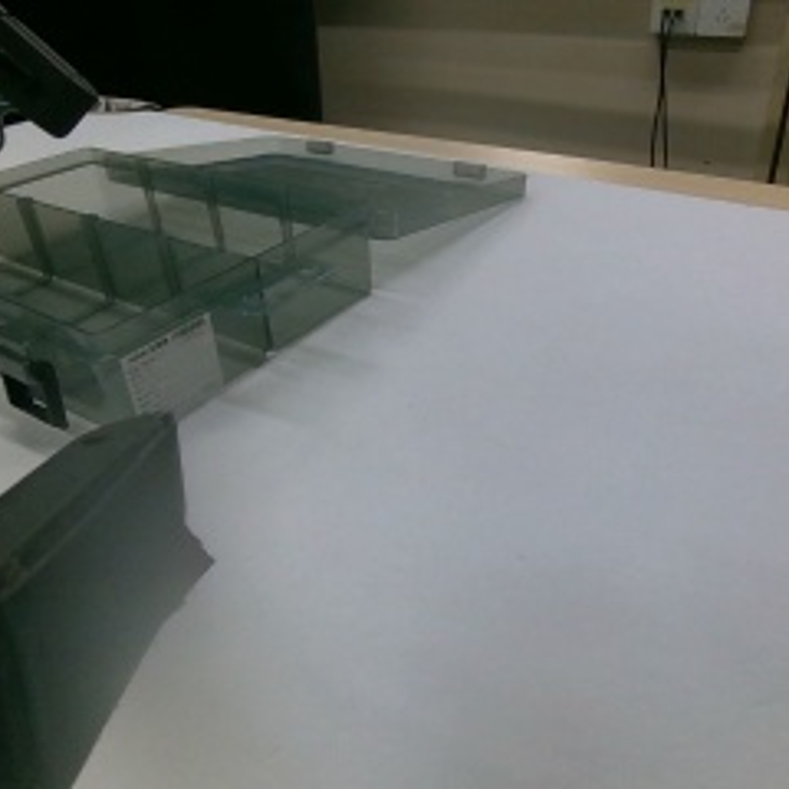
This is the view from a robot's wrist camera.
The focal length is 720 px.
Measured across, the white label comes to 3.1 cm.
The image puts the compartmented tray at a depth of 30.3 cm.
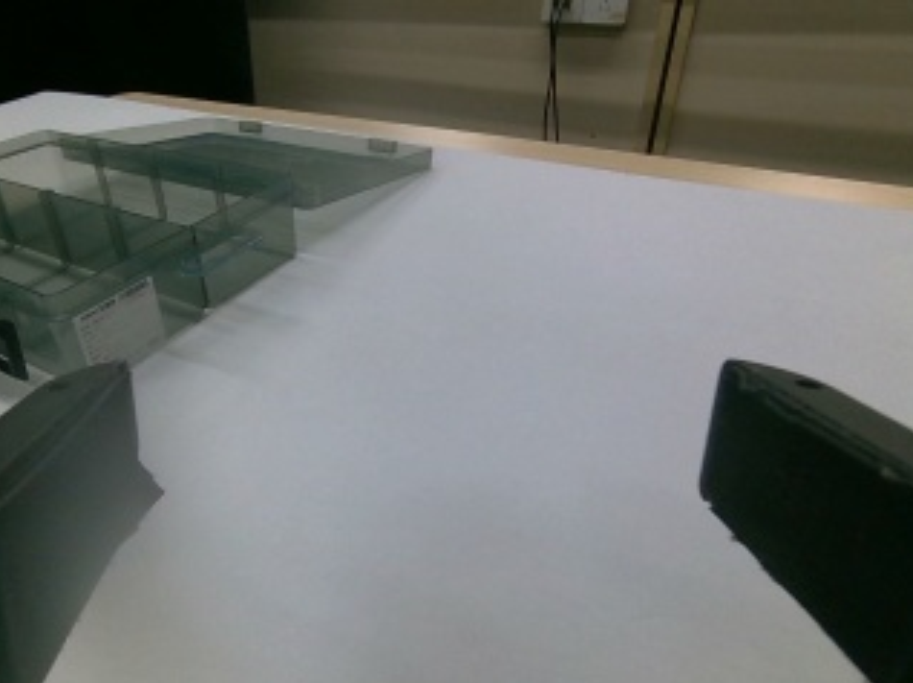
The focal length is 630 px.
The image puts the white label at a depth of 22.7 cm.
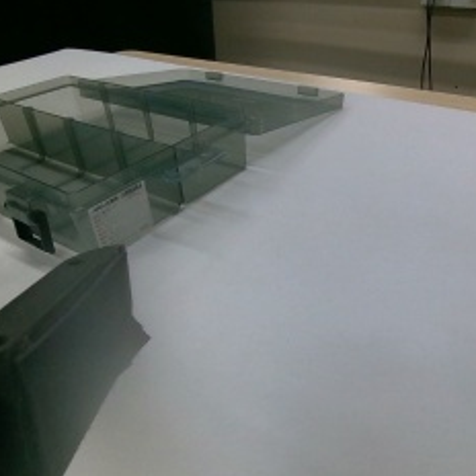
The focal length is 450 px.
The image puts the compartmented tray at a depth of 30.1 cm.
